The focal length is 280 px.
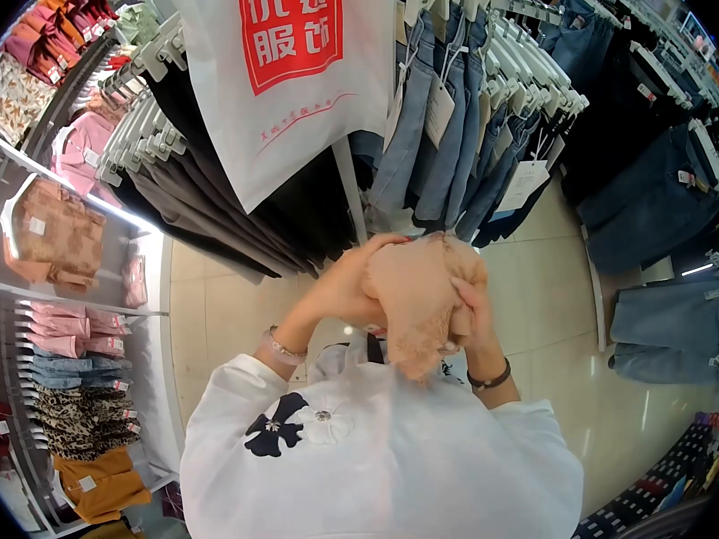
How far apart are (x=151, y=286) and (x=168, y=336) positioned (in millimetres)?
314

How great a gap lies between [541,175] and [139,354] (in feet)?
6.616

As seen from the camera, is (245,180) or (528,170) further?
(528,170)

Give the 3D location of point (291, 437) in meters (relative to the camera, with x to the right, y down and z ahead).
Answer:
(-0.058, 0.145, 0.201)

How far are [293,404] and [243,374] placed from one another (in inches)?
3.96

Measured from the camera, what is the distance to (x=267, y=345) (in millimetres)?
329

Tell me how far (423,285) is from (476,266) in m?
0.061

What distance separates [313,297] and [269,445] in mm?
168

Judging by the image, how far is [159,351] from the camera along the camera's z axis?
1.228 meters

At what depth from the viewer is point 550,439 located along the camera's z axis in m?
0.196

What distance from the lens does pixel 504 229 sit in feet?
1.963

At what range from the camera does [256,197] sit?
14.20 inches

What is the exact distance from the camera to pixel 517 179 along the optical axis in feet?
1.322

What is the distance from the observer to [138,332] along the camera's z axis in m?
1.258

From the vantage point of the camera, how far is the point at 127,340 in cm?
126.3

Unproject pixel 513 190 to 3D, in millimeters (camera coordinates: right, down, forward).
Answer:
(277, -142, 427)

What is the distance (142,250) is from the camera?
52.92 inches

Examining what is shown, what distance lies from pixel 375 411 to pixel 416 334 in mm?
96

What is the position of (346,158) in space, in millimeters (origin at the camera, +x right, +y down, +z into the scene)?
(-29, -253, 591)
